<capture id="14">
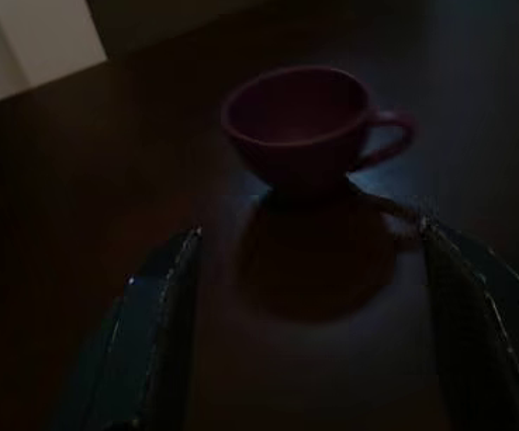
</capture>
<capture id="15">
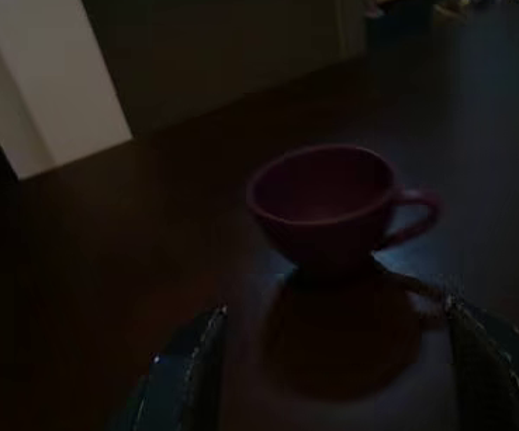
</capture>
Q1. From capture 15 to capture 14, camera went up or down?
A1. Down

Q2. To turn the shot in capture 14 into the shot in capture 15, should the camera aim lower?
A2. No

